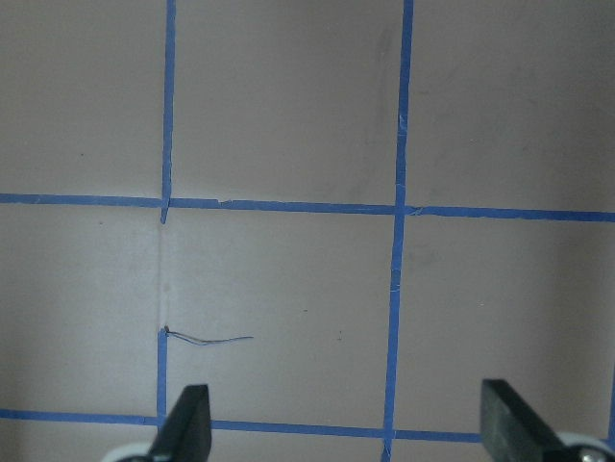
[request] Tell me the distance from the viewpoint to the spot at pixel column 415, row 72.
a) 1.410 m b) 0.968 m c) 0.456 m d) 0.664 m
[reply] c
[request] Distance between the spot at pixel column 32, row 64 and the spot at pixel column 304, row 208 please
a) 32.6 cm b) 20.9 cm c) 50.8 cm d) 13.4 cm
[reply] a
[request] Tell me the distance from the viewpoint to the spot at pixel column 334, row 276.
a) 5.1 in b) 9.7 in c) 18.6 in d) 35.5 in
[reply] c
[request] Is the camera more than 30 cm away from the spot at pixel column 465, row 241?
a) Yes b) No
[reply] a
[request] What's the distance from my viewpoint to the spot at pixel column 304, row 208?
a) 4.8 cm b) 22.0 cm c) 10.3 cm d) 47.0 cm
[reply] d
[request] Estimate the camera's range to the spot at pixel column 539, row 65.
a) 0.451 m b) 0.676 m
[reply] a
